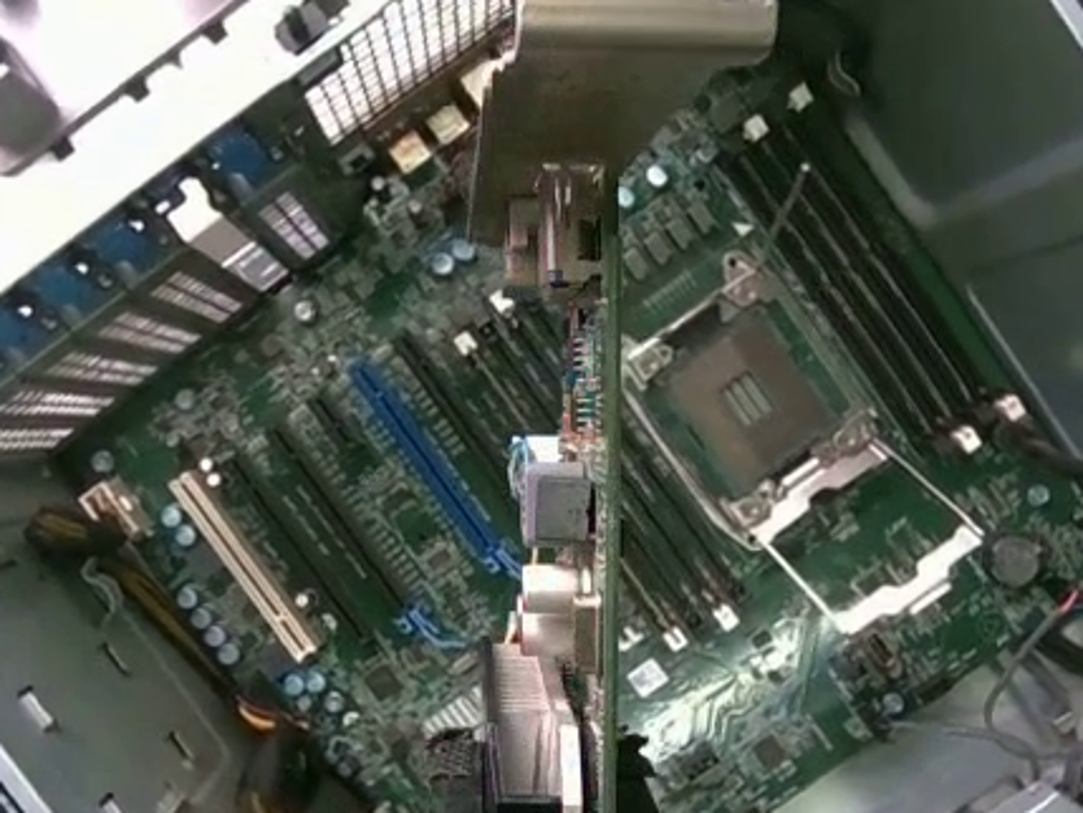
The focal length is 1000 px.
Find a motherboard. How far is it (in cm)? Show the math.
Pixel: (839, 546)
Endpoints: (376, 187), (812, 779)
Size in the image = sqrt((812 - 376)^2 + (779 - 187)^2) = 735 px
Physical size ≈ 29.0 cm
Depth = focal length * physical size / size in the image = 1000 * 29.0 / 735 = 39.5 cm
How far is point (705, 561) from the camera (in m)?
0.389
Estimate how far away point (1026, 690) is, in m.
0.412
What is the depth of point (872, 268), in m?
0.385
